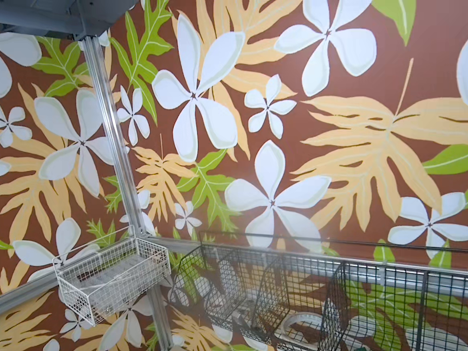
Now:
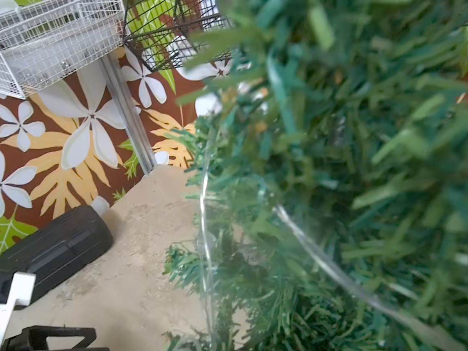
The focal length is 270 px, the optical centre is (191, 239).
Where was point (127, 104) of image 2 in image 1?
[157, 299]
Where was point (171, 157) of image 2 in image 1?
[186, 343]
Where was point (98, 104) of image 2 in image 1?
[135, 300]
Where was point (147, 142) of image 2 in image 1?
[168, 326]
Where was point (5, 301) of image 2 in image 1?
out of view
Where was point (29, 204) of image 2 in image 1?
out of view
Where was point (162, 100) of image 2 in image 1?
[185, 305]
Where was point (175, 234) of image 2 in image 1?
out of view
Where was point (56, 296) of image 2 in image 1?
out of view
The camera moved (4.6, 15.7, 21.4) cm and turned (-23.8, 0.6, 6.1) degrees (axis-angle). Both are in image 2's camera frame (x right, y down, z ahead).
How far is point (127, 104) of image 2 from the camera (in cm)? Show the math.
Match in image 1: (157, 299)
Lens distortion: small, but non-square pixels can throw off triangulation
Depth by eye ≈ 74.3 cm
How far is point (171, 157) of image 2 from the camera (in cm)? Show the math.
Match in image 1: (186, 343)
Lens distortion: small, but non-square pixels can throw off triangulation
Depth by eye ≈ 80.5 cm
